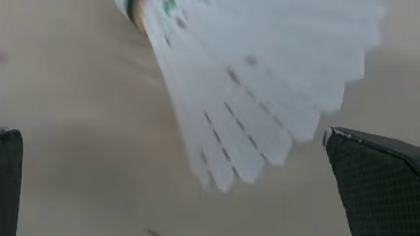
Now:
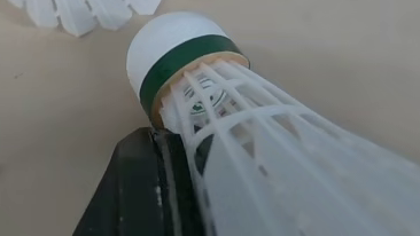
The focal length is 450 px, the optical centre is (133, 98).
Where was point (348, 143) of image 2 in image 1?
[226, 16]
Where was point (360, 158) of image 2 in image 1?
[231, 24]
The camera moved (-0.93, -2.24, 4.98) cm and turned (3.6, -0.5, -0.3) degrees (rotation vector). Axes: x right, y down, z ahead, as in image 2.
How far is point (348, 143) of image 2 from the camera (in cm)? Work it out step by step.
Match in image 1: (226, 16)
Lens distortion: small
Without the rotation = (226, 16) rotated by (-3.6, 0.5, 0.3) degrees = (230, 45)
Parallax in x = 230 − 348 = -118 px
Pixels from centre = 230 − 133 = 97 px
Depth = (focal length × move right − pixels from centre × move ahead) / parallax = (450 × (-0.93) − 97 × 4.98) / (-118) = (-418.5 − 483.06) / (-118) = -901.56 / (-118) = 7.6 cm
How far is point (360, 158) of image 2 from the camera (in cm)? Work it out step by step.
Match in image 1: (231, 24)
Lens distortion: small
Without the rotation = (231, 24) rotated by (-3.6, 0.5, 0.3) degrees = (235, 53)
Parallax in x = 235 − 360 = -125 px
Pixels from centre = 235 − 133 = 102 px
Depth = (focal length × move right − pixels from centre × move ahead) / parallax = (450 × (-0.93) − 102 × 4.98) / (-125) = (-418.5 − 507.96) / (-125) = -926.46 / (-125) = 7.4 cm
